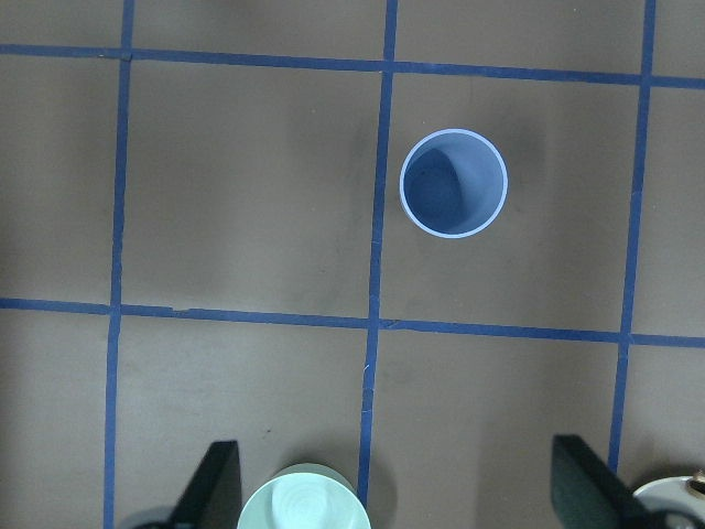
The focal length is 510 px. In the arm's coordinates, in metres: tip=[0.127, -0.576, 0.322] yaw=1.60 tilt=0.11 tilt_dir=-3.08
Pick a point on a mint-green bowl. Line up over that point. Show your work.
Mint-green bowl: at (303, 505)
Spot straight below the gripper: (372, 329)
Offset right in the image: about -0.070 m
Offset up in the image: about -0.168 m
Image right, in the arm's axes = (cos(yaw), sin(yaw)) = (cos(1.60), sin(1.60)) = (-0.029, 1.000)
Image up, in the arm's axes = (-sin(yaw), cos(yaw)) = (-1.000, -0.029)
Move = offset right * image right + offset up * image up = -0.070 * (-0.029, 1.000) + (-0.168) * (-1.000, -0.029) = (0.170, -0.065) m
Goal = tip + move = (0.127, -0.576) + (0.170, -0.065) = (0.297, -0.641) m
Distance to move = sqrt(0.170^2 + (-0.065)^2) = 0.182 m
Lined up to begin with (within 0.02 m)? 0.182 >= 0.02, so no
